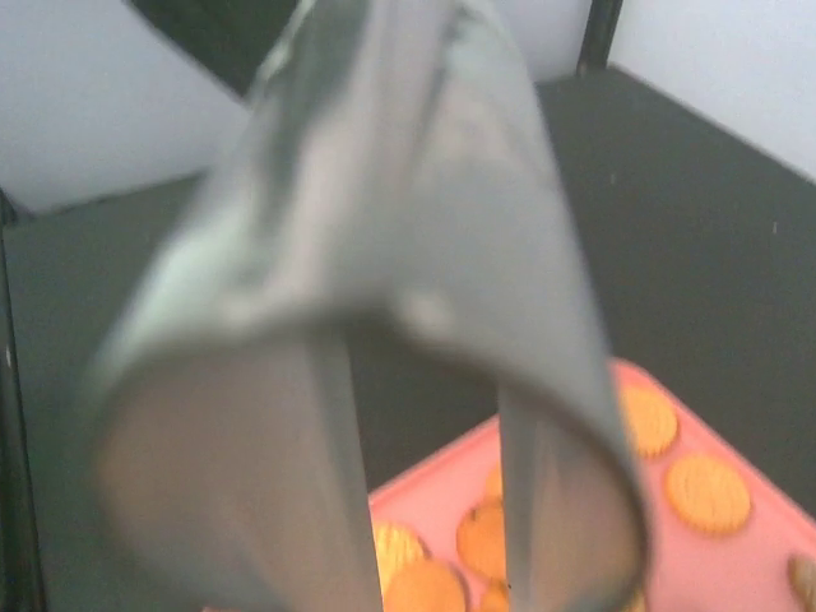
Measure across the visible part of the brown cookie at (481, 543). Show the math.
Real span: about 3.6 cm
Opposite edges: (481, 502), (481, 575)
Span in pixels = 575 - 502 = 73 px
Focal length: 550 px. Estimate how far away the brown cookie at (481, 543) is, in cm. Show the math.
Depth = focal length * real span / span in pixels = 550 * 3.6 / 73 = 27.1 cm
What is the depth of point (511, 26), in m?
0.687
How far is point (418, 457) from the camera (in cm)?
33.3
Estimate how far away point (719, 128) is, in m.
0.630
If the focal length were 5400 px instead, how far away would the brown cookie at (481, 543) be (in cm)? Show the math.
Depth = focal length * real span / span in pixels = 5400 * 3.6 / 73 = 266.3 cm
